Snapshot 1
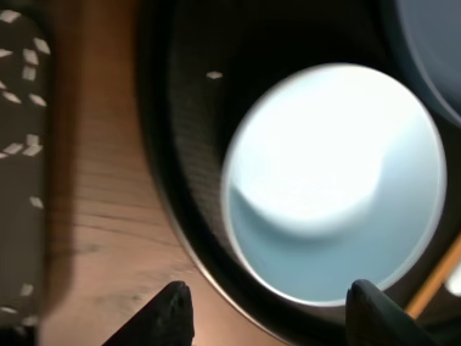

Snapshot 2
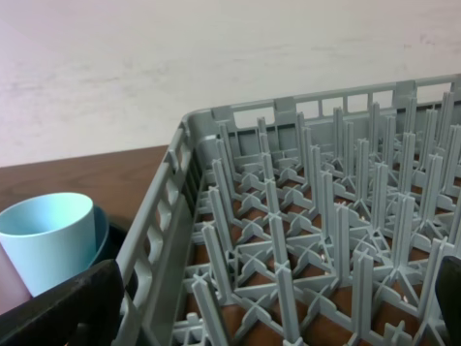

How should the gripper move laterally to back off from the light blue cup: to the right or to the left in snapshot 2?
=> Right.
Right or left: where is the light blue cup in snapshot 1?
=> Right.
